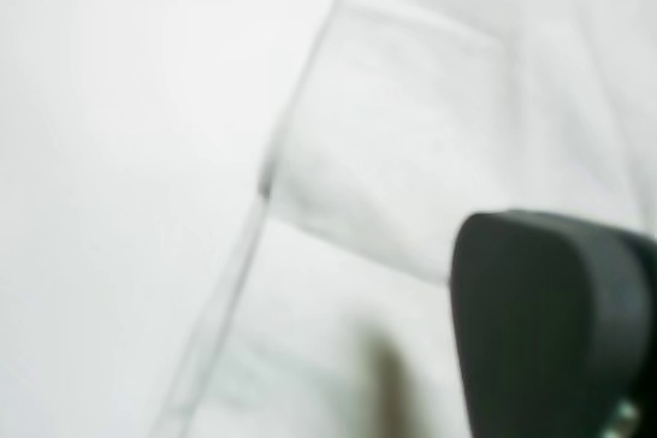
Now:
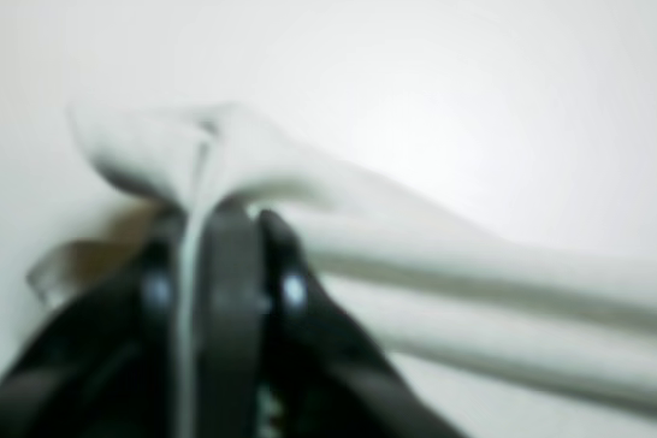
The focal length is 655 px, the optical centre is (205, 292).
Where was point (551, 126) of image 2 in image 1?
out of view
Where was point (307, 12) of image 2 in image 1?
[484, 18]
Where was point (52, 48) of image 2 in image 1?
[177, 62]
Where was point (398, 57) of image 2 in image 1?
[602, 71]
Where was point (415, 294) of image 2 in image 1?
hidden
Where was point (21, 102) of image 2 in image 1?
[141, 124]
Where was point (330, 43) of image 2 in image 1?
[513, 55]
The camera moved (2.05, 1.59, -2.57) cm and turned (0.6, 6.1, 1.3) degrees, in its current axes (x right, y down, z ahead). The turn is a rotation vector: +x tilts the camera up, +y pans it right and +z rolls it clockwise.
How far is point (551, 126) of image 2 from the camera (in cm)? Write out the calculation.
Same point in image 1: out of view, so can't triangulate
Depth ≈ 18.3 cm
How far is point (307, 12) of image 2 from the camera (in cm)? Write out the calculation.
Same point in image 1: (484, 18)
Lens distortion: small
With the camera's turn undone = (484, 18) rotated by (-0.6, -6.1, -1.3) degrees = (398, 31)
Parallax in x = 398 - 307 = 91 px
Pixels from centre = 398 - 205 = 193 px
Depth = (focal length × move right - pixels from centre × move ahead) / parallax = (655 × 2.05 - 193 × (-2.57)) / 91 = (1342.75 - (-496.01)) / 91 = 1838.76 / 91 = 20.2 cm
